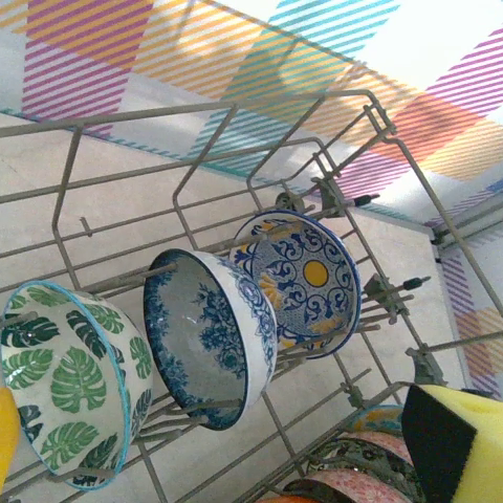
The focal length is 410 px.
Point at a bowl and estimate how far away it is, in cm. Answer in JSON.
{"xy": [208, 314], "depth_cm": 31.2}
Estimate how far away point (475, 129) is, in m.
0.438
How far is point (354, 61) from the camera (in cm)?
35.8
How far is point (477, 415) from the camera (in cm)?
7.4
